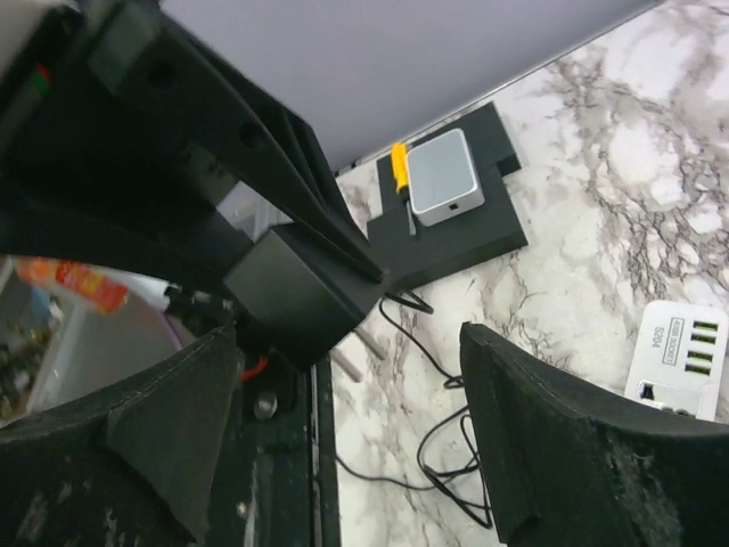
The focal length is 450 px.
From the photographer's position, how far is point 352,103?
24.61 inches

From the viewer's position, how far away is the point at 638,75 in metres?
0.465

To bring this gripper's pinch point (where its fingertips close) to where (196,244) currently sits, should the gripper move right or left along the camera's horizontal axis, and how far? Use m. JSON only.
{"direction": "left", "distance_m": 0.056}

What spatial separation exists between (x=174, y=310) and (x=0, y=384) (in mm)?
2198

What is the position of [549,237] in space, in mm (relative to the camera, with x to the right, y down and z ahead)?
(171, -37, 419)

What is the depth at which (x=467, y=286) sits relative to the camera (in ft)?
1.436

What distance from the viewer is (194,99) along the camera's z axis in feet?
0.395

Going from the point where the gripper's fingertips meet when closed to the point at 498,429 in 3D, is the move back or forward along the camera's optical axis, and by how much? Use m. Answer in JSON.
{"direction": "back", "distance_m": 0.043}

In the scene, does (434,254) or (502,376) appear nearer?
(502,376)

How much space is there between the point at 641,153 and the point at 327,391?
1.258 ft

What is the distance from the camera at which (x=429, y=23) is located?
553 millimetres

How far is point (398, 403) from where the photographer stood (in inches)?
16.14

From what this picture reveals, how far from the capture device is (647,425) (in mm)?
62

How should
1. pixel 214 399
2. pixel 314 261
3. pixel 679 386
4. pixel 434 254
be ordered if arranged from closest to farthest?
pixel 214 399 < pixel 314 261 < pixel 679 386 < pixel 434 254

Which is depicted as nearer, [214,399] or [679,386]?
[214,399]

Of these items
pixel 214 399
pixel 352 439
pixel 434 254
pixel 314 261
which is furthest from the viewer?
pixel 434 254

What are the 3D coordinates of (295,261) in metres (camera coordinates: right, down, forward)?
(-0.023, -0.005, 0.145)

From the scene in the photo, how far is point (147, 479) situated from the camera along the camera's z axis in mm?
86

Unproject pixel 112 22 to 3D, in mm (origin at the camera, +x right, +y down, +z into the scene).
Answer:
(-62, -62, 108)

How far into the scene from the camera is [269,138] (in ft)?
0.461

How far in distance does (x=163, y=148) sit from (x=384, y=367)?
0.328 meters

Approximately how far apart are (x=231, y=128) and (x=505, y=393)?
0.344 feet

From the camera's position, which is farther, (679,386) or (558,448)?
(679,386)

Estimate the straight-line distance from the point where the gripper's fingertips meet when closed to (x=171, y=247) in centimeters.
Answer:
6.7

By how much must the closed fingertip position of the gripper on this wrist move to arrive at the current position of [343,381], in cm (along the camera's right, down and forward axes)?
(-1.9, 8.7, 30.6)

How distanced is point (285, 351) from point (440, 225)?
0.338 m

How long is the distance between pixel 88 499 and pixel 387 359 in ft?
1.249
